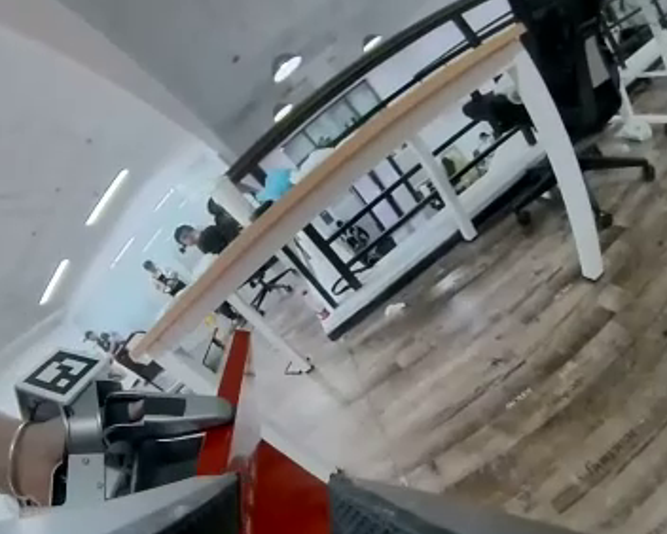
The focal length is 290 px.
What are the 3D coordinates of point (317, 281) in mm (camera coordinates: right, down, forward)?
(-86, 76, 1568)

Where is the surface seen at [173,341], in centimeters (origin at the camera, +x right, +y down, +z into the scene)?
(-35.8, 15.7, 56.1)

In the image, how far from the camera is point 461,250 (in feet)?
4.757

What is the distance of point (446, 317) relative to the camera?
1140mm

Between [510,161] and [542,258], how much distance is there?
0.874 meters

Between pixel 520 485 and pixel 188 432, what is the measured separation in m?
0.728

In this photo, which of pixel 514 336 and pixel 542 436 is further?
pixel 514 336

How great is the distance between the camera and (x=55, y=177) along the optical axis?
3.369 m

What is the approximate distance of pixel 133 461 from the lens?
0.541ft

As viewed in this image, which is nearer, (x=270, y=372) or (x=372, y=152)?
(x=372, y=152)

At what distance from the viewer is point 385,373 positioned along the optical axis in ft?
3.558

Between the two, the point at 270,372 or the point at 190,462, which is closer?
the point at 190,462

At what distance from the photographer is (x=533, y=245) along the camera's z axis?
44.68 inches

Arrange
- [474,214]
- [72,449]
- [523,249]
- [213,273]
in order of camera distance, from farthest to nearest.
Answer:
1. [474,214]
2. [523,249]
3. [213,273]
4. [72,449]

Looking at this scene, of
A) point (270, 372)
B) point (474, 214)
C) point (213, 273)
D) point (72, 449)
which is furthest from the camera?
point (270, 372)

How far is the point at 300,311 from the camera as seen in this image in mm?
2200

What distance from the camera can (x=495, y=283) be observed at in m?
1.113

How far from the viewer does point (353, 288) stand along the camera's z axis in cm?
161.5

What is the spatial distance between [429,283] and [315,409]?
0.816 meters

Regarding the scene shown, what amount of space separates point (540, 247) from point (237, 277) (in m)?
1.172

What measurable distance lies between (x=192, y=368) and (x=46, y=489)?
52.7 cm

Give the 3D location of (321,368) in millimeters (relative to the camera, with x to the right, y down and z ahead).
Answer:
(-55, 514, 1397)
